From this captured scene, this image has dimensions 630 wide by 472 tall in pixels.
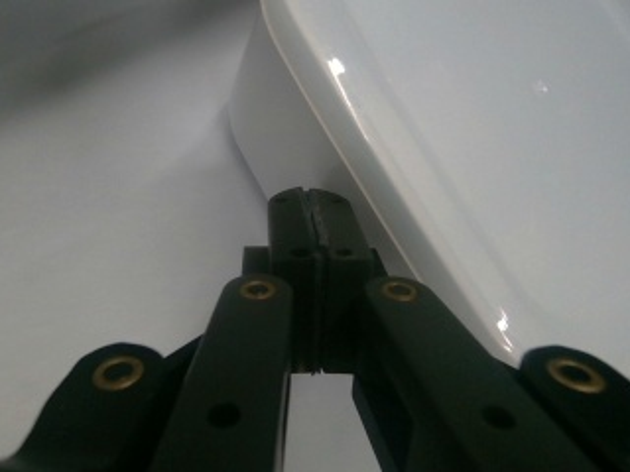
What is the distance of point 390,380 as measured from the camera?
70 millimetres

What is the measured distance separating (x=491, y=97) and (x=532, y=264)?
0.042 meters

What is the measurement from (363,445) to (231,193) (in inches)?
3.50

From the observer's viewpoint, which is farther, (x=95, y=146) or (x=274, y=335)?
(x=95, y=146)

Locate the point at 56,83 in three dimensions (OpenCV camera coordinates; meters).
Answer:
(-0.080, -0.047, 0.124)

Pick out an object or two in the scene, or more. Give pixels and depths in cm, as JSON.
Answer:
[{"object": "white lidded rectangular box", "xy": [469, 126], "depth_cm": 10.4}]

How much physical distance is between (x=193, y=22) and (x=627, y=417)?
159mm

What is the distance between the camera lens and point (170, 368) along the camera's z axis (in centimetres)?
6.3

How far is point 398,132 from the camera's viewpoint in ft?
0.314

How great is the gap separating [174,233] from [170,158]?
25 mm

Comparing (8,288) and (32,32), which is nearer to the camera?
(8,288)

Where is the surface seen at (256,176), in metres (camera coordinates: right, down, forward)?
(-0.020, -0.020, 0.142)

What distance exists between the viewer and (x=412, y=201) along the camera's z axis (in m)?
0.093

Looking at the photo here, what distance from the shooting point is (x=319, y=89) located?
9.3cm

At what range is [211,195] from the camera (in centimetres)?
13.5

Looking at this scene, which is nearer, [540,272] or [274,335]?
[274,335]

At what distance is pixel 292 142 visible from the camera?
0.108 meters

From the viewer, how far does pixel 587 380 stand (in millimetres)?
64
